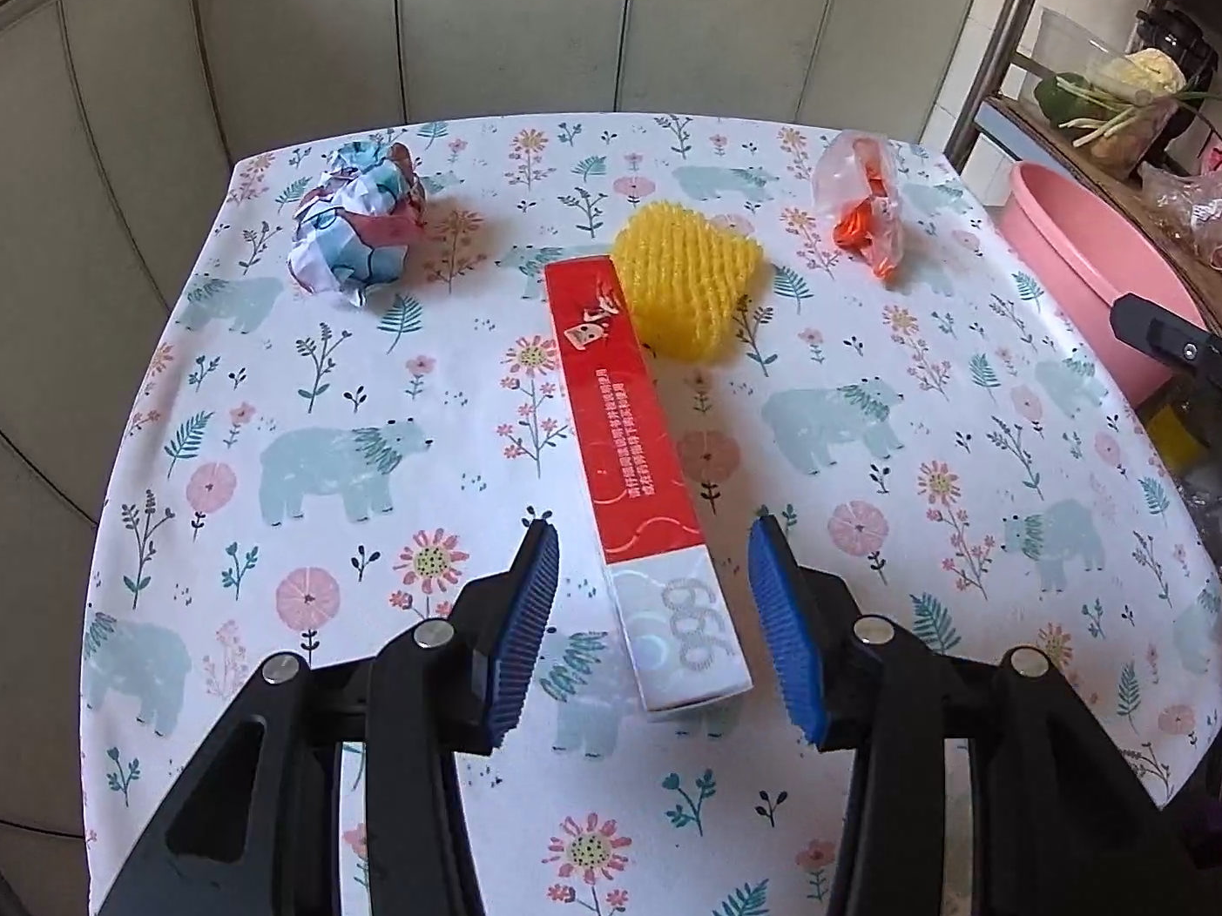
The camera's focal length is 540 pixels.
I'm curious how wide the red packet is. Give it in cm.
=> 2.3 centimeters.
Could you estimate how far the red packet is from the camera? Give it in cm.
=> 10.6 centimeters.
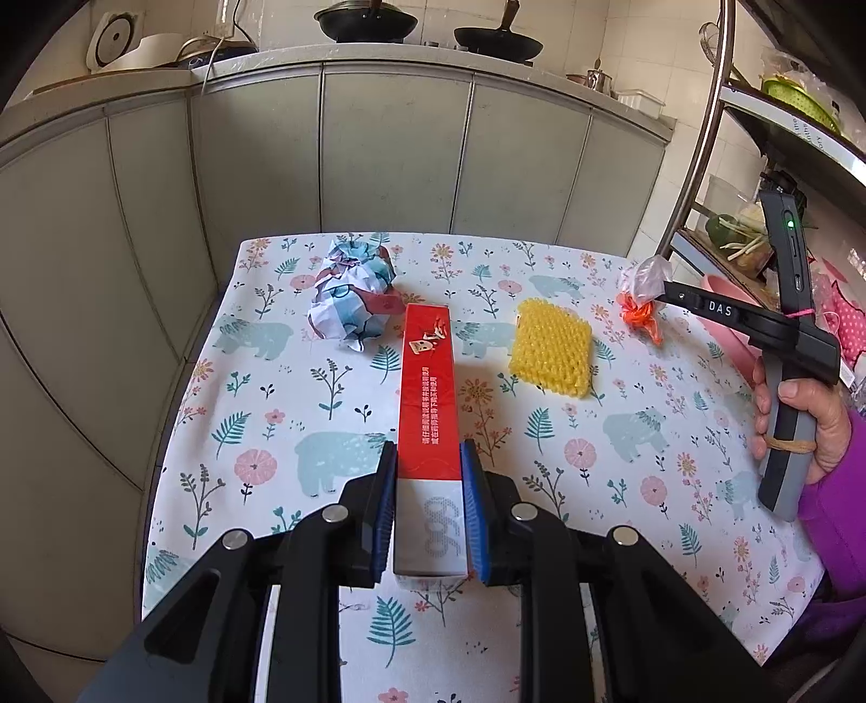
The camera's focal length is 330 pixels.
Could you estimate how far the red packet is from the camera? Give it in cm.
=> 9.9 centimeters.
